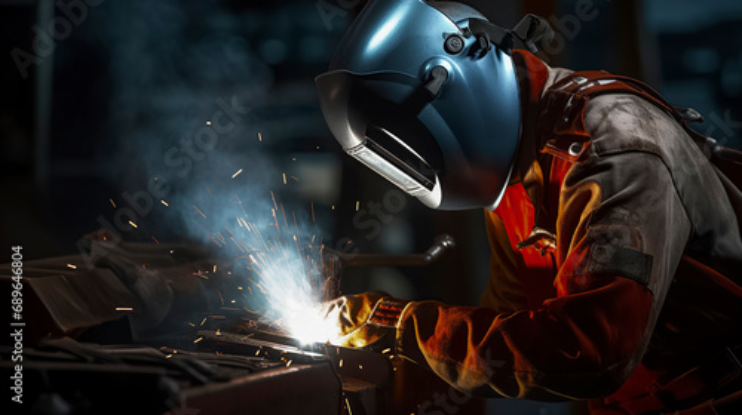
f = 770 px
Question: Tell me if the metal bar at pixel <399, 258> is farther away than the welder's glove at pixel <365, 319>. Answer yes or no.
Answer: Yes

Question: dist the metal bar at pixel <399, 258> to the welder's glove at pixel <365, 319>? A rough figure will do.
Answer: 39 centimetres

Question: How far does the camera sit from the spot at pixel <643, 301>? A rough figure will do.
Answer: 74 centimetres

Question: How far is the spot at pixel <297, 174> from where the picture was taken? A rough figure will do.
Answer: 166 centimetres

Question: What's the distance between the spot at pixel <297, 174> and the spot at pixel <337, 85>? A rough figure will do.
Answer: 78 centimetres

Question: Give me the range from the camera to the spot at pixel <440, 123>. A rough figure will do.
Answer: 89 centimetres

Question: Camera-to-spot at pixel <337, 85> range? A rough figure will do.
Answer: 90 centimetres

